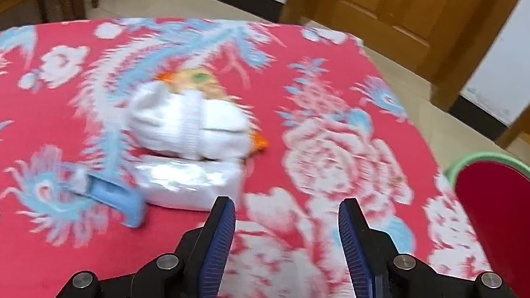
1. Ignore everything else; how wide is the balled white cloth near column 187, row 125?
About 4.6 cm
